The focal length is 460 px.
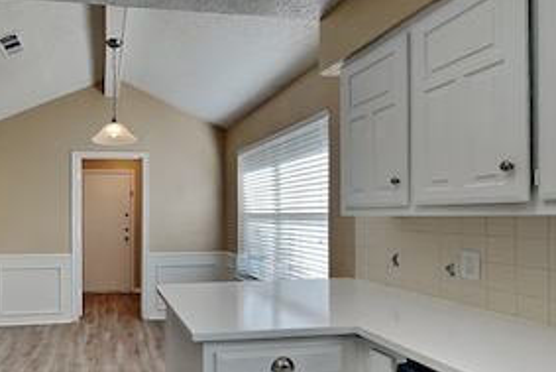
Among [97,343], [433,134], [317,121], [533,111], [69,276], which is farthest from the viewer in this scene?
[69,276]

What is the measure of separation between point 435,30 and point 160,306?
14.5 ft

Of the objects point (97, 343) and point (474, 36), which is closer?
point (474, 36)

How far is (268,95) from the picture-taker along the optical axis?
4509mm

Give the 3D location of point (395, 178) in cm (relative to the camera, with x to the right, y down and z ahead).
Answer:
(42, -2, 205)

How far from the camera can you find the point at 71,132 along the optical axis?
5.12 meters

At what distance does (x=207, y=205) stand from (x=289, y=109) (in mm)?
2201

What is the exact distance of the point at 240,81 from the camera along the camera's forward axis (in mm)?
4330

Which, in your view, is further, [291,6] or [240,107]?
[240,107]

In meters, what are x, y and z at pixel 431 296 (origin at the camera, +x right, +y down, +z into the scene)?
(0.63, 0.51, 2.28)

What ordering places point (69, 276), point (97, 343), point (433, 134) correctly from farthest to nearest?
point (69, 276) > point (97, 343) > point (433, 134)

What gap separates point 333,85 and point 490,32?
1727mm

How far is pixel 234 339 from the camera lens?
4.85 feet

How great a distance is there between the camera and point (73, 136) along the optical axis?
16.8 ft

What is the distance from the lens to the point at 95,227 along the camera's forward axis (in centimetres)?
710

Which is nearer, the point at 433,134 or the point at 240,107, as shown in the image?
the point at 433,134

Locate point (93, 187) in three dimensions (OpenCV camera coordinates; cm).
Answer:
(-309, 3, 711)

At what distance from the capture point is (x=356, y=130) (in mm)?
2348

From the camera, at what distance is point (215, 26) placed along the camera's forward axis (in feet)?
11.3

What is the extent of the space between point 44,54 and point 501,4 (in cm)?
346

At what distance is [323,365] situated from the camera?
1.61 m

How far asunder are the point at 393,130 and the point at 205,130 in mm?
4063

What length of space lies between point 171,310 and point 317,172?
199 centimetres
